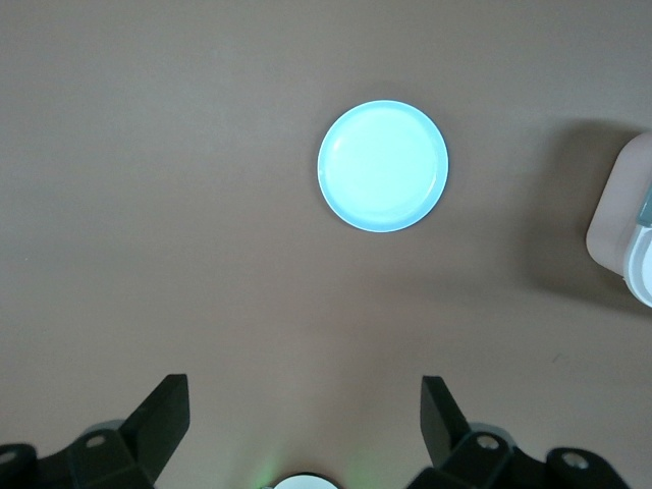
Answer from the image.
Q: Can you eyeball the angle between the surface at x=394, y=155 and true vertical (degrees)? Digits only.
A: 89
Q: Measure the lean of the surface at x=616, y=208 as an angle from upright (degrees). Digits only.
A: 9
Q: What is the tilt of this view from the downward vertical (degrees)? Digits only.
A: 13
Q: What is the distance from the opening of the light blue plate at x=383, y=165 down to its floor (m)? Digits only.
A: 0.011
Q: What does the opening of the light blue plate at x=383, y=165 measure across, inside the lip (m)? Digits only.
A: 0.174
